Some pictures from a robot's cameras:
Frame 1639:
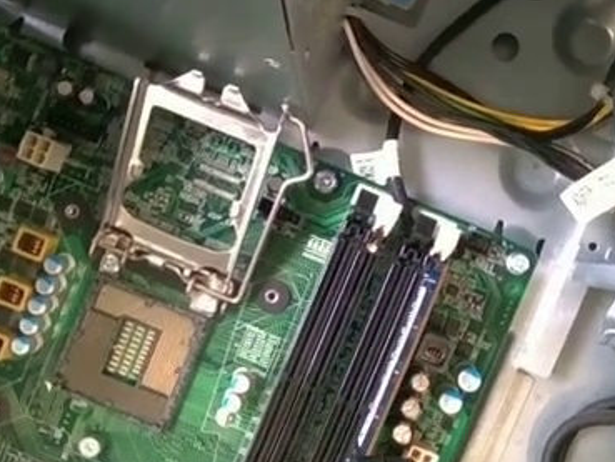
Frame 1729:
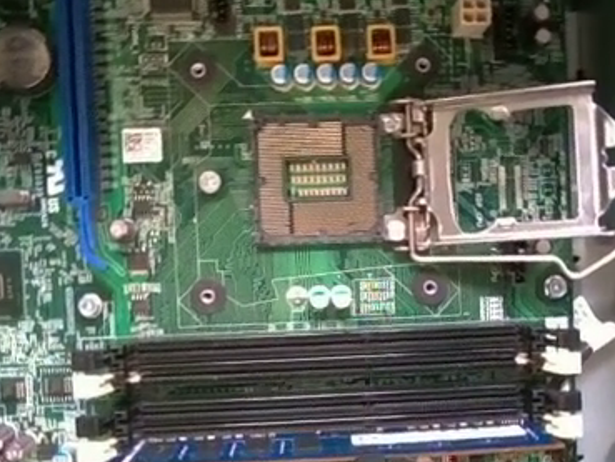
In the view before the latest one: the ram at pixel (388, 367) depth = 20.0cm.
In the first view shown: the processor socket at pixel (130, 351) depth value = 22.8cm.
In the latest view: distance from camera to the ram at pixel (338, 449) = 19.9cm.
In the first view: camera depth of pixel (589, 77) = 23.7cm.
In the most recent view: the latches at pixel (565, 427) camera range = 20.2cm.
